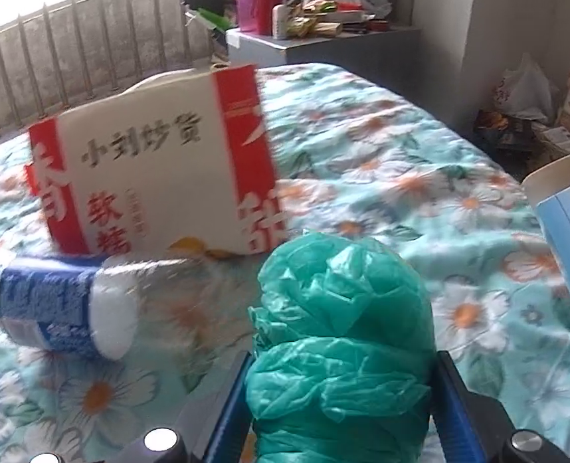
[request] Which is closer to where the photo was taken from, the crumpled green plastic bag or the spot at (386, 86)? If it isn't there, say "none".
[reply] The crumpled green plastic bag.
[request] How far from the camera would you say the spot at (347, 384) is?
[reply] 8.5 centimeters.
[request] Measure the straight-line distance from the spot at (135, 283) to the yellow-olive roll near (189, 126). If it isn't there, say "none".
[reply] none
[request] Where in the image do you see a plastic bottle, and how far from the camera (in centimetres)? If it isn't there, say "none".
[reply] (52, 306), 20.1 centimeters
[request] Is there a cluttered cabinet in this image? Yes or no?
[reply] Yes.
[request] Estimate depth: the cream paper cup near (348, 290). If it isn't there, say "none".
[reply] none
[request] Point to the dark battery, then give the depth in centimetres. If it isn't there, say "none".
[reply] none
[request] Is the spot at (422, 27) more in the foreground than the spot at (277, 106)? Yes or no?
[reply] No.
